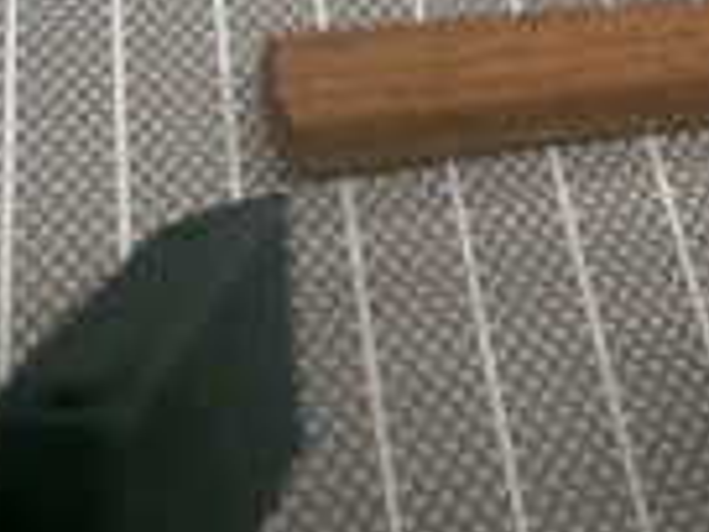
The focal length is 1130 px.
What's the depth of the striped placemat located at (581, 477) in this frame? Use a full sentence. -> The z-distance from the camera to the striped placemat located at (581, 477) is 118 millimetres.
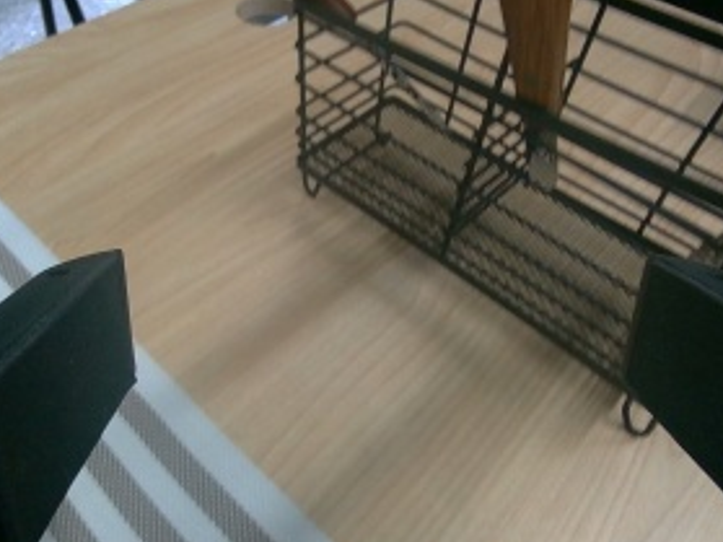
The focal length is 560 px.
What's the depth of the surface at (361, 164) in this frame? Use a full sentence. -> The z-distance from the camera to the surface at (361, 164) is 338 millimetres.
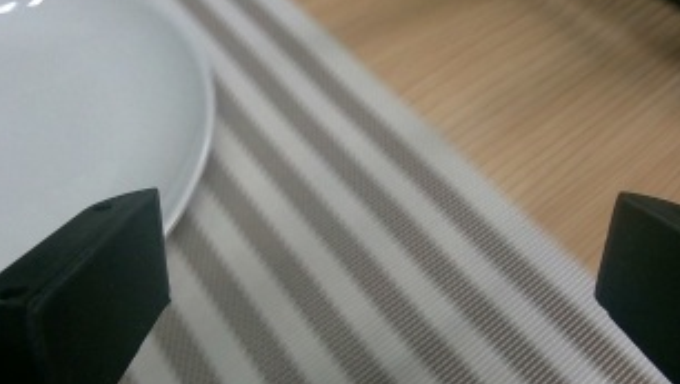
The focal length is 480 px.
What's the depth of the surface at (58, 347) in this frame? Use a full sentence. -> The z-distance from the camera to the surface at (58, 347) is 62 millimetres.
